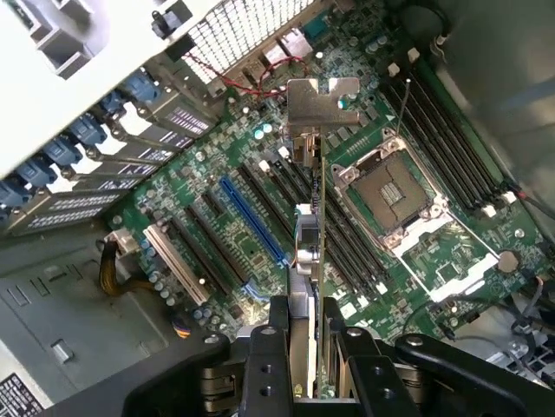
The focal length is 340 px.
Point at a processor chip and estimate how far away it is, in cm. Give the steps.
Position in the image: (390, 190)
Edge pixels: (374, 166), (411, 221)
Span in the image = sqrt((411 - 374)^2 + (221 - 166)^2) = 66 px
Real span ≈ 5.9 cm
Distance from the camera = focal length * real span / span in the image = 340 * 5.9 / 66 = 30.4 cm
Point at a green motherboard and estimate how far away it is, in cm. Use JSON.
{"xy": [247, 138], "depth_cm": 30.9}
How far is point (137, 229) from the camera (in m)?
0.323
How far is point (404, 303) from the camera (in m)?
0.314
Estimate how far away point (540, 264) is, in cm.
30.8
